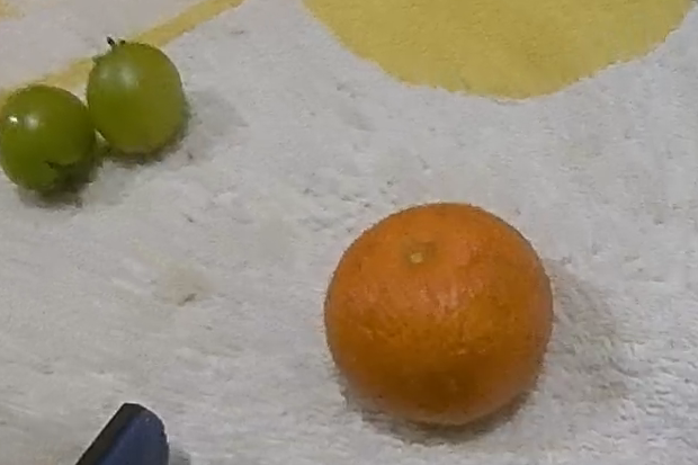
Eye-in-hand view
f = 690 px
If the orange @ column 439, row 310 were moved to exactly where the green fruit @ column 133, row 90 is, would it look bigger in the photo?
No

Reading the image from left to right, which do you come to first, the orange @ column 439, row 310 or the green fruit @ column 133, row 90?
The green fruit

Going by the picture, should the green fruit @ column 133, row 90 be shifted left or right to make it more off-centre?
Left

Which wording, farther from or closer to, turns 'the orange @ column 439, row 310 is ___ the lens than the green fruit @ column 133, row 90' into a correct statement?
Closer to

